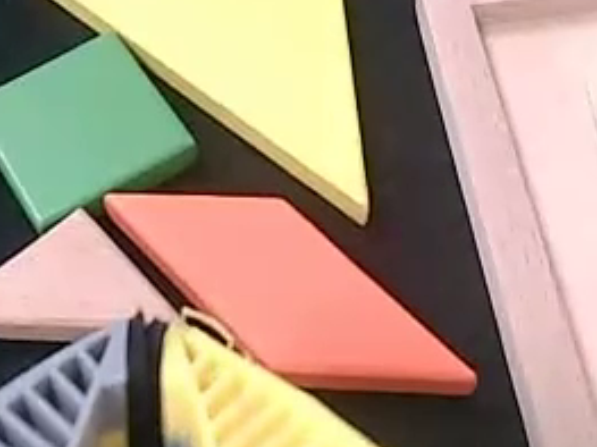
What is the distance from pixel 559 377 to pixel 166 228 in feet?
0.239

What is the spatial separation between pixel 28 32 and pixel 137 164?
0.048 meters

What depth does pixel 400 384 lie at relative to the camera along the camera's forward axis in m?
0.175

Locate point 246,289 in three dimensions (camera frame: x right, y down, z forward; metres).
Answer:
(-0.009, 0.012, 0.183)

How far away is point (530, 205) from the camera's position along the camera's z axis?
0.632ft

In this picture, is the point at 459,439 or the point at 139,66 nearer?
the point at 459,439

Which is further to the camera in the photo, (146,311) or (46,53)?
(46,53)

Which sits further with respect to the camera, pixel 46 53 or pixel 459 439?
pixel 46 53

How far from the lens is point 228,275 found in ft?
0.604

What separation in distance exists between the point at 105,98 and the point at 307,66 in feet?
0.133

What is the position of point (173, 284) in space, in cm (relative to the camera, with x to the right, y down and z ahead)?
(-2.3, 1.1, 18.7)

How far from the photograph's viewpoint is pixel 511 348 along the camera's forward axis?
17.8 cm

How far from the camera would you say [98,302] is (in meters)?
0.181

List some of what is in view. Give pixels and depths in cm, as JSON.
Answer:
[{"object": "tan triangle", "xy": [53, 291], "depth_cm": 18.2}, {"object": "orange parallelogram", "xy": [287, 291], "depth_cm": 18.3}]

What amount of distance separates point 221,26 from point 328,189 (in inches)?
1.72

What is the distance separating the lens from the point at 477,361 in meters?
0.179

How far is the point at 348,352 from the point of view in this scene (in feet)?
0.580

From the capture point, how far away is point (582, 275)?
0.608 feet
